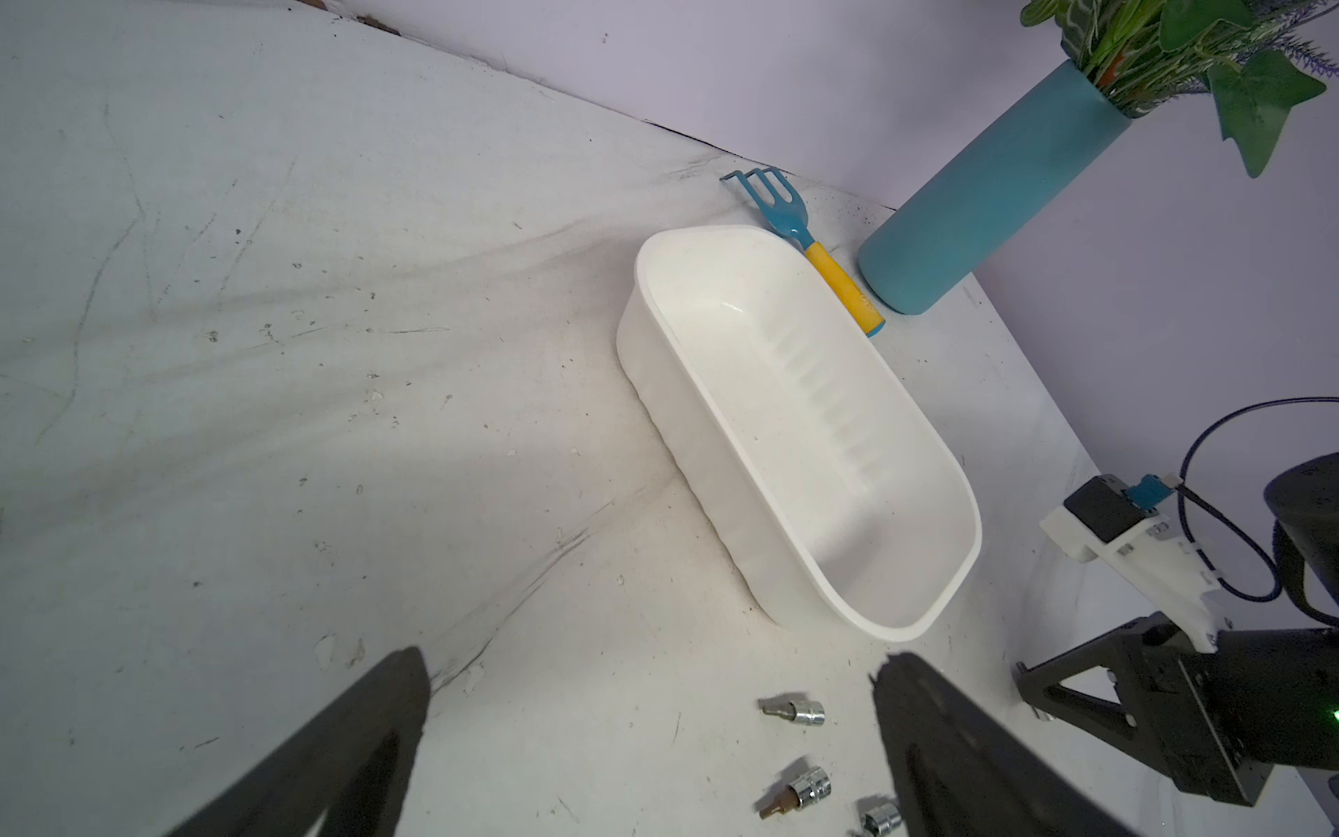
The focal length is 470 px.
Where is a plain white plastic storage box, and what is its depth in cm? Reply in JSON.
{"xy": [820, 469], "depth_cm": 34.2}
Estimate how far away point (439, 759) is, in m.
0.177
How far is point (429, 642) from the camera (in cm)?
19.4
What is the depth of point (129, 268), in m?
0.211
